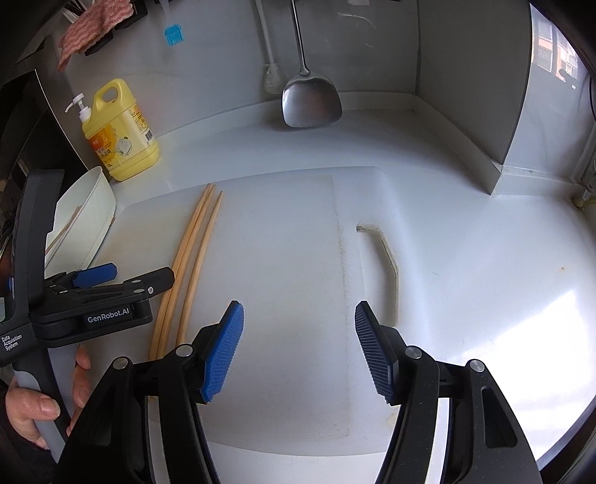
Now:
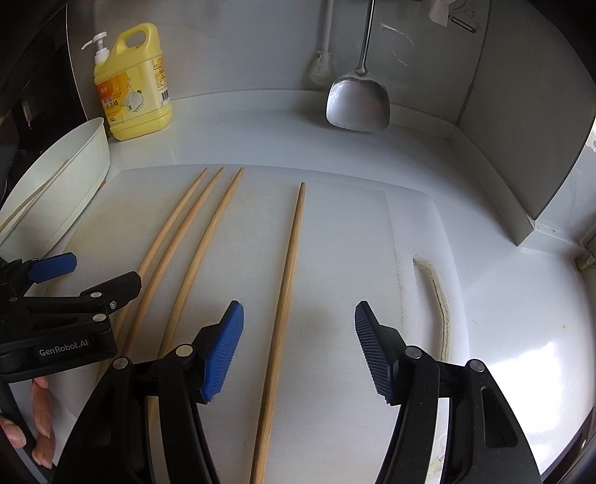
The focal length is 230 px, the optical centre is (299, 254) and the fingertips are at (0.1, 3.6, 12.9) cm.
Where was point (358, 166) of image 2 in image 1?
[313, 158]
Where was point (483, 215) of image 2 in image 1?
[449, 174]
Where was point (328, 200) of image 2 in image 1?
[283, 194]
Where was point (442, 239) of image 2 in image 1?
[389, 203]
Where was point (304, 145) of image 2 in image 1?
[268, 152]
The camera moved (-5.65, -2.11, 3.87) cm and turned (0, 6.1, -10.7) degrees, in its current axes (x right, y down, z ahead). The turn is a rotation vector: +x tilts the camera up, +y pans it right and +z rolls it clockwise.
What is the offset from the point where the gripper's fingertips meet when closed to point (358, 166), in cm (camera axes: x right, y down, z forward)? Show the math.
Match in image 1: (313, 158)
Lens distortion: small
Corrected for the turn = (313, 158) rotated by (0, -6.1, 10.7) degrees = (306, 160)
Shift in x = 306 - 358 = -52 px
Pixels from centre = 306 - 299 = 7 px
Depth = (focal length × move right - pixels from centre × move ahead) / shift = (230 × (-5.65) - 7 × 3.87) / (-52) = (-1299.5 - 27.09) / (-52) = -1326.59 / (-52) = 25.5 cm
Right of the camera ≈ 7.0 cm
Down from the camera ≈ -10.6 cm
Offset = (right, down, depth) - fingertips = (7.0, -10.6, 25.5) - (0.1, 3.6, 12.9) = (6.9, -14.2, 12.6) cm
Between the fingers? no
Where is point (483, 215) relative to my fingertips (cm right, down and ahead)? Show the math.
Match in image 1: (449, 174)
Lens distortion: too large to triangulate
Depth ≈ 22.3 cm
Right of the camera ≈ 23.7 cm
Down from the camera ≈ -5.0 cm
Offset = (right, down, depth) - fingertips = (23.7, -5.0, 22.3) - (0.1, 3.6, 12.9) = (23.6, -8.6, 9.4) cm
Between the fingers? no
